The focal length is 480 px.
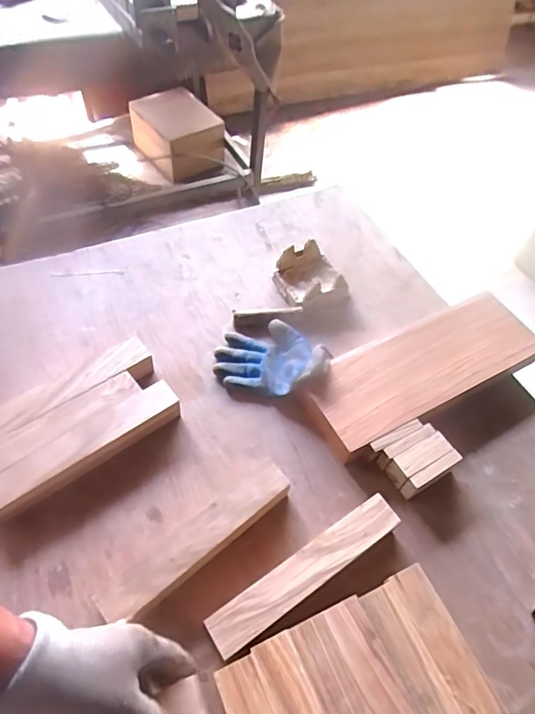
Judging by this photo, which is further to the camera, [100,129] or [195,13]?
[100,129]

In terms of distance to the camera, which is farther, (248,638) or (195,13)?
(195,13)

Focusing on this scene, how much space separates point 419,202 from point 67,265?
5.683ft

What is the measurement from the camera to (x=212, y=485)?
63.0cm

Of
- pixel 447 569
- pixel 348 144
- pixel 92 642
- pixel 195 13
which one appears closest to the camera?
pixel 92 642

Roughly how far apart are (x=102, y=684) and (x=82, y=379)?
0.39 metres

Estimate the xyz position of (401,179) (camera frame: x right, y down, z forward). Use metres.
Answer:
(0.585, -0.775, 2.102)

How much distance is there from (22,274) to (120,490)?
1.479 ft

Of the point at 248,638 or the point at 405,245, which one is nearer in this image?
the point at 248,638

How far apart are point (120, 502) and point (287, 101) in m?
2.09

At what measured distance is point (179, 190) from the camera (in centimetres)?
191.0

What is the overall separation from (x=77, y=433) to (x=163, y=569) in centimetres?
21.3

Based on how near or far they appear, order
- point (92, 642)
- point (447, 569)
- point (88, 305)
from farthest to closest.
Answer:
point (88, 305), point (447, 569), point (92, 642)

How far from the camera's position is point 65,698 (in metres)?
0.36

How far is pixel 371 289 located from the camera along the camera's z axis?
85.4 centimetres

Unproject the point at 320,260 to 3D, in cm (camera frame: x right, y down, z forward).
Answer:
(9.4, -17.3, 85.8)

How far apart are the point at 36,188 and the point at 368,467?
2.02m

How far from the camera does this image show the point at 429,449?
633mm

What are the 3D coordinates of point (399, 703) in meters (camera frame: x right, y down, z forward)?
(0.131, 0.343, 0.476)

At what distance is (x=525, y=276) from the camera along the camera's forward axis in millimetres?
1927

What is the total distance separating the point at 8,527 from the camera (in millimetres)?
572

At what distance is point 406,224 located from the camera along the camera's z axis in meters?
2.17

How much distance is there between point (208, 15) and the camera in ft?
4.06
